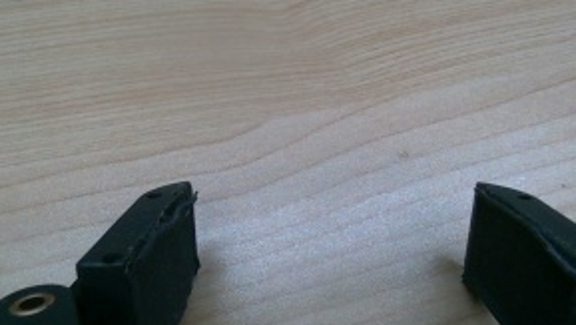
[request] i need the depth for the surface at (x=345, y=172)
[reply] 12.2 cm
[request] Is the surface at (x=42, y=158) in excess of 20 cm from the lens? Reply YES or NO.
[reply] NO
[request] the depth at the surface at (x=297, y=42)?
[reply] 14.9 cm
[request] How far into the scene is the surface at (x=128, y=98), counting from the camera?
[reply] 13.7 cm
